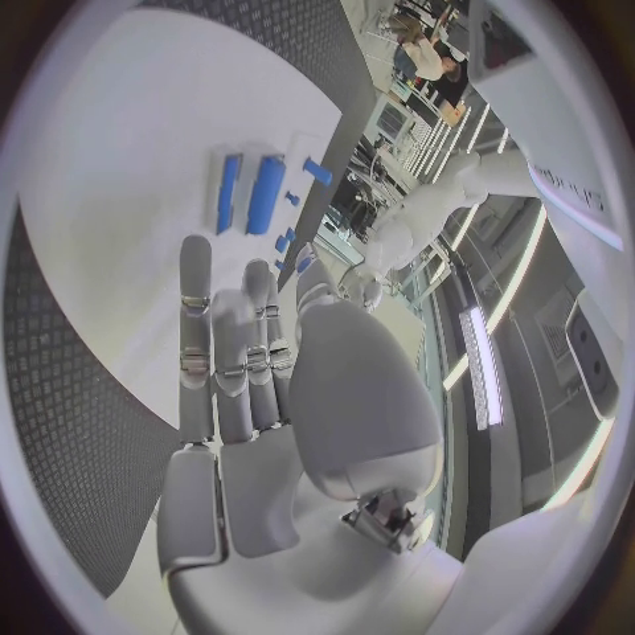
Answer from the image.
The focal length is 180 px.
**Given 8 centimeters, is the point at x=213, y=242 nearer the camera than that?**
No

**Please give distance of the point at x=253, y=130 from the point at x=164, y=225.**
Around 89 millimeters

